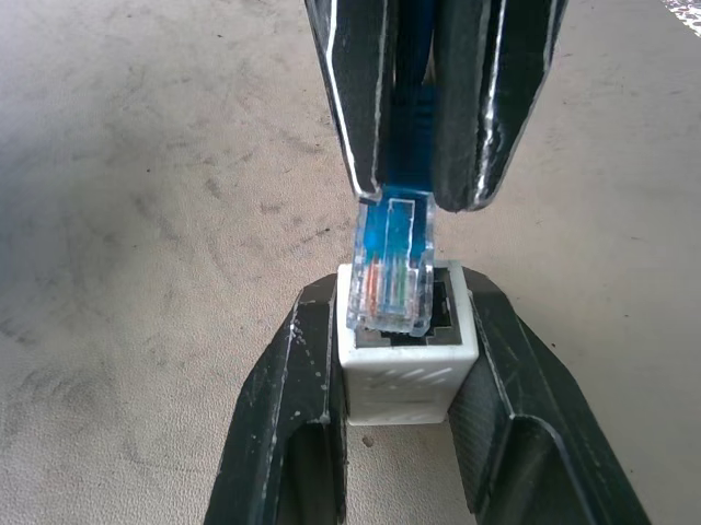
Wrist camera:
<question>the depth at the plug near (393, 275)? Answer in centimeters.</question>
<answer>I'd say 6.8 cm.</answer>
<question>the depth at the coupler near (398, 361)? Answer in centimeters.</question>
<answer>I'd say 6.8 cm.</answer>
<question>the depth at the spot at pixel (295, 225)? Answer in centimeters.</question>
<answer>I'd say 11.3 cm.</answer>
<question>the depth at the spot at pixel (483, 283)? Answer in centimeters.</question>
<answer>I'd say 8.5 cm.</answer>
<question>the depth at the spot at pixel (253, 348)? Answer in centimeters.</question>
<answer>I'd say 9.1 cm.</answer>
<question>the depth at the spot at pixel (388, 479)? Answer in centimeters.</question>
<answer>I'd say 7.6 cm.</answer>
